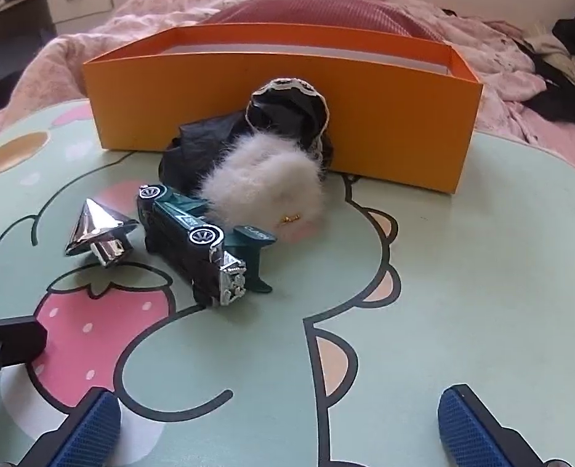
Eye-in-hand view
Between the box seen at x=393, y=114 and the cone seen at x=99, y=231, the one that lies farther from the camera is the box.
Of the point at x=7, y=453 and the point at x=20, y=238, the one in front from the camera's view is the point at x=7, y=453.
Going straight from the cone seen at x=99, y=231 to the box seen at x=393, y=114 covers 147 millimeters.
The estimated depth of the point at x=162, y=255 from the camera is 159 millimeters.
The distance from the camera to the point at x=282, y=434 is 103 millimeters.
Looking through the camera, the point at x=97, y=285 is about 150 millimeters away.
